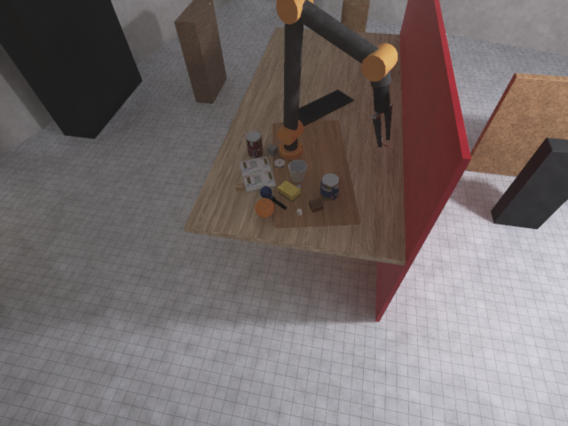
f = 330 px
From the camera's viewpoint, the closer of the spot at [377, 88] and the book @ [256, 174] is the spot at [377, 88].
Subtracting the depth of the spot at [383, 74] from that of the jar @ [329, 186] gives 0.29 meters.
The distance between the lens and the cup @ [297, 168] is 1.51 meters.
